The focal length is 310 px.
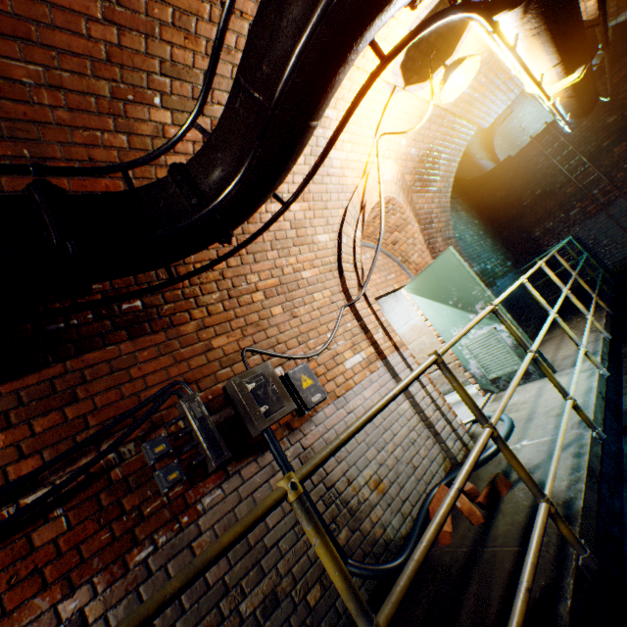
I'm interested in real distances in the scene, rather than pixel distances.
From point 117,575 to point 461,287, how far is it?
4624 mm

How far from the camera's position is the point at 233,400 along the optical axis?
246 cm

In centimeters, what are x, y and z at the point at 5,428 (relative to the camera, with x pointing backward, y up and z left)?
(-174, -64, 171)

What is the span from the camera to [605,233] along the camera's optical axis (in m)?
8.35

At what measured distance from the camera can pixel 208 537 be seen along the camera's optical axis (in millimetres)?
2025

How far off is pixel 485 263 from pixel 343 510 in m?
6.96

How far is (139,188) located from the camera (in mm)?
1820

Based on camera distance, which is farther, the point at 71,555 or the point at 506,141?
the point at 506,141

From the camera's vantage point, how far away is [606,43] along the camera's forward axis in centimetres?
276

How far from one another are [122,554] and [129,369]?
1.08m

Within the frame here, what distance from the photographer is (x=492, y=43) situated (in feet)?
8.79

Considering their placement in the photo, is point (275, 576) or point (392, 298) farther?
point (392, 298)

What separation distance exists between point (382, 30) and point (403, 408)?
12.1 ft

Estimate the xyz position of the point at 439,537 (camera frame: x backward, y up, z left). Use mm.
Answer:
(-2367, -1690, -951)

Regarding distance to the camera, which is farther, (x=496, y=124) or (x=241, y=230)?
(x=496, y=124)

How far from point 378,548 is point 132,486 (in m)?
1.96

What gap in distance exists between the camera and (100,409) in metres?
2.03

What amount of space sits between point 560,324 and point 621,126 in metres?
7.87

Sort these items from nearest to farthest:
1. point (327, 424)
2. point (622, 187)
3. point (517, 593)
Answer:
1. point (517, 593)
2. point (327, 424)
3. point (622, 187)

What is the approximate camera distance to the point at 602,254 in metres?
8.52

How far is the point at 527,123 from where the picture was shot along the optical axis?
65.1 ft

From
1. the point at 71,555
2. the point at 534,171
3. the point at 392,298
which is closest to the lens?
the point at 71,555

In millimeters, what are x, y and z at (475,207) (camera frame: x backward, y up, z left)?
(-9766, 3311, -5051)
